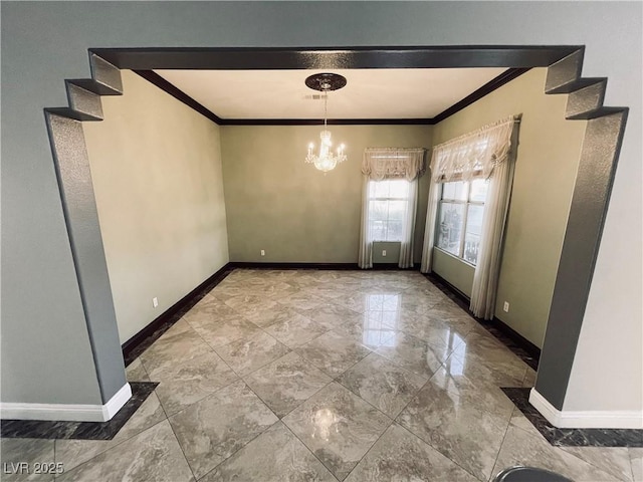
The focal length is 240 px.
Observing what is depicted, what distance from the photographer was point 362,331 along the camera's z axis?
2.72 metres

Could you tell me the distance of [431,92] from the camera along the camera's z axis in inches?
121

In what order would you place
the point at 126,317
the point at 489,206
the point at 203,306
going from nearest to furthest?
the point at 126,317, the point at 489,206, the point at 203,306

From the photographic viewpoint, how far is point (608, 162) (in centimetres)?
132

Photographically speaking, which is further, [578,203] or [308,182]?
[308,182]

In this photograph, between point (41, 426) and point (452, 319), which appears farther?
point (452, 319)

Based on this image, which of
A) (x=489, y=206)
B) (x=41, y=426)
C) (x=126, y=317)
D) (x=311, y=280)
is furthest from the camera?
(x=311, y=280)

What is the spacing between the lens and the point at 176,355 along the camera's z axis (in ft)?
7.56

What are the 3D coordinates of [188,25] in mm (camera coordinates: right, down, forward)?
(-665, -1077, 1190)

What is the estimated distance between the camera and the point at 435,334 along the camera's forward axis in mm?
2656

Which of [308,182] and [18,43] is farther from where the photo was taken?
[308,182]

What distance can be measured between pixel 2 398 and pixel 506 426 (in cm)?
340

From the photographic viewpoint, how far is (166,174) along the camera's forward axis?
292cm

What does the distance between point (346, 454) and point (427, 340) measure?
1515 mm

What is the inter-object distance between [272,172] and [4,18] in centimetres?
345

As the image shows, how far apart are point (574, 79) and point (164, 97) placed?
12.0 ft

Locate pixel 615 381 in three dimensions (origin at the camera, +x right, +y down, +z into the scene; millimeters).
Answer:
(1920, 916, 1557)

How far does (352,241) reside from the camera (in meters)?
4.82

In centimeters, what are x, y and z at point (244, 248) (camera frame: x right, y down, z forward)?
(-158, 15, 489)

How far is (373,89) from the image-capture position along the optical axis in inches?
117

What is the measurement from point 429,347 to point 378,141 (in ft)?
11.6

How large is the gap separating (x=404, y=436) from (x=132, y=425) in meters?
1.81

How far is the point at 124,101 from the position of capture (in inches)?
89.0
